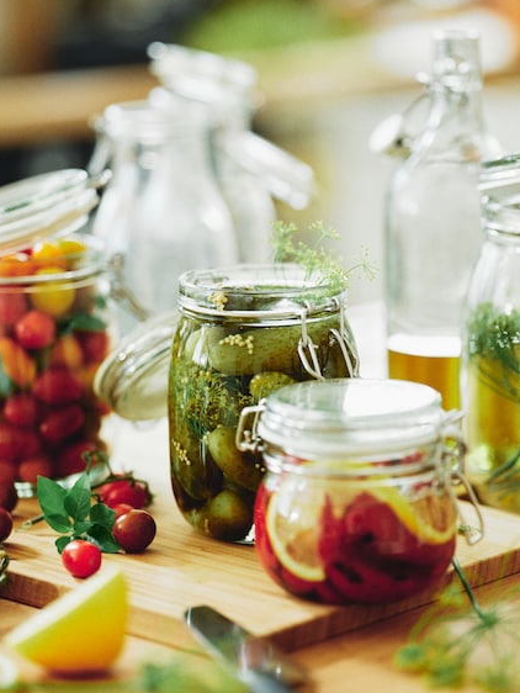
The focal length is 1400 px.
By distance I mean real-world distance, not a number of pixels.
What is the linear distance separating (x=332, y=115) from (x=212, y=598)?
3.35m

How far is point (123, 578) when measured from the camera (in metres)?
0.85

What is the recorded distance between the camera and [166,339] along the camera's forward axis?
112 centimetres

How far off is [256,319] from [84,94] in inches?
86.9

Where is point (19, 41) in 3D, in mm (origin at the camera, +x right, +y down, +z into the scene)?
(-671, -849, 3895)

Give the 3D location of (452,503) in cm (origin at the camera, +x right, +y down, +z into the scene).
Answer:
(12, 10, 89)

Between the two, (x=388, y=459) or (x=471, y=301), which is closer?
(x=388, y=459)

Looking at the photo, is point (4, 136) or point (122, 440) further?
point (4, 136)

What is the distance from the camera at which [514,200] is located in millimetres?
1030

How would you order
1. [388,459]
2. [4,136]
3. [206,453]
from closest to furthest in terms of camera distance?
[388,459] < [206,453] < [4,136]

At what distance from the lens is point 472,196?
3.94 feet

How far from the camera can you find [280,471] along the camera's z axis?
884 millimetres

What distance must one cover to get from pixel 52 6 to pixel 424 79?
2.95 metres

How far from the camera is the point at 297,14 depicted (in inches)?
150

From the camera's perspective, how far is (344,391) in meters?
0.92

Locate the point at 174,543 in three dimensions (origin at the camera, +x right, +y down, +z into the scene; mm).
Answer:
(-64, 147, 1048)

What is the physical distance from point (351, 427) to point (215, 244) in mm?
633

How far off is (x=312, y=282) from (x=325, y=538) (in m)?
0.23

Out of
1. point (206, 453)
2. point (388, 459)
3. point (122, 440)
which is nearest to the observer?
point (388, 459)

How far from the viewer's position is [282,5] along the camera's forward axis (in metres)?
3.84

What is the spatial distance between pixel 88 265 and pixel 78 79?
220 centimetres

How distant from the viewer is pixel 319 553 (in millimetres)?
871

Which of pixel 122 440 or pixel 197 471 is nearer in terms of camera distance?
pixel 197 471
